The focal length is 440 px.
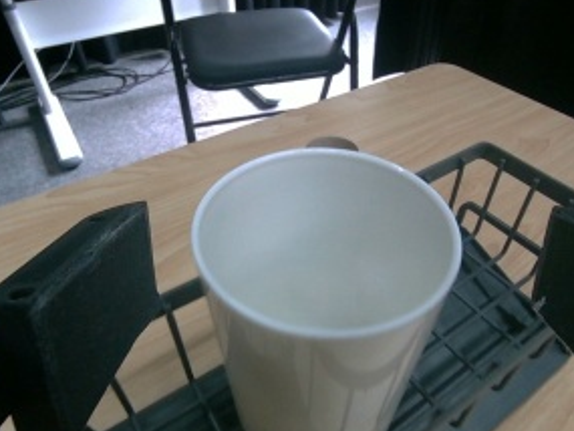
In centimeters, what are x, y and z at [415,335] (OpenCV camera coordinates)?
(3.1, 2.9, 10.3)

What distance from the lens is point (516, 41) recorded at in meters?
1.197

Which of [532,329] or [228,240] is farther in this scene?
[532,329]

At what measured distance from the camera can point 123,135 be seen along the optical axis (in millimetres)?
1523

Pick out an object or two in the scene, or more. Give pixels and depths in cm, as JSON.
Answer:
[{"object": "white cup", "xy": [331, 293], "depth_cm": 16.5}]

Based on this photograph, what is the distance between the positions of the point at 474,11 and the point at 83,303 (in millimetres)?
1426

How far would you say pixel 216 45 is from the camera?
3.301 ft

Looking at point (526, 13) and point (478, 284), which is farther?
point (526, 13)

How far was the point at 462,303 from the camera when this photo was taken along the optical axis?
239 millimetres

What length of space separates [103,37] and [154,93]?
358 mm

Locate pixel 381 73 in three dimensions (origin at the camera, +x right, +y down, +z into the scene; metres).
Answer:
(0.299, -0.447, 1.359)

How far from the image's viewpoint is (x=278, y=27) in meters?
1.069

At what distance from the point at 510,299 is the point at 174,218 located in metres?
0.239

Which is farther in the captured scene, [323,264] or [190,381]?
[190,381]

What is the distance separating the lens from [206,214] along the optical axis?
0.124 metres

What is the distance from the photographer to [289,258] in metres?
0.159

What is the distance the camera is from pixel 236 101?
1652 millimetres

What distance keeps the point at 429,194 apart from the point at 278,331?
0.064 m
